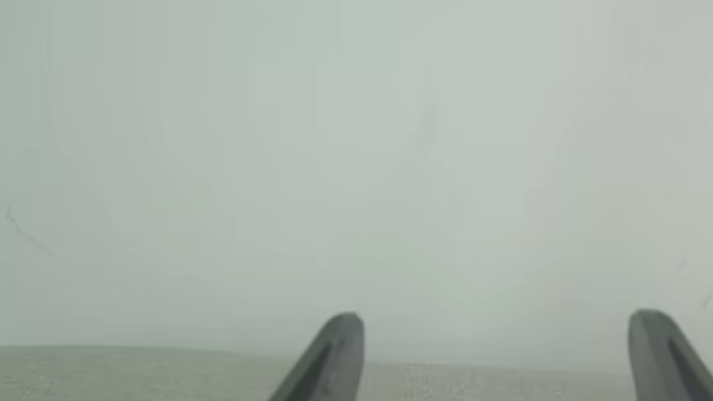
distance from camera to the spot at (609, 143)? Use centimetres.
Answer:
It's about 50.9 centimetres away.
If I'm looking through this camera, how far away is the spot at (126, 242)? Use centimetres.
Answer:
About 56.4 centimetres.
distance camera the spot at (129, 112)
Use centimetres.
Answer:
54.0 centimetres from the camera.
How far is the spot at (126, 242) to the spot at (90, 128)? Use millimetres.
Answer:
It's about 89 millimetres.
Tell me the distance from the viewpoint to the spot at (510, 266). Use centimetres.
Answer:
About 54.0 centimetres.
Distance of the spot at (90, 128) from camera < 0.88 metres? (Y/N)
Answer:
Y
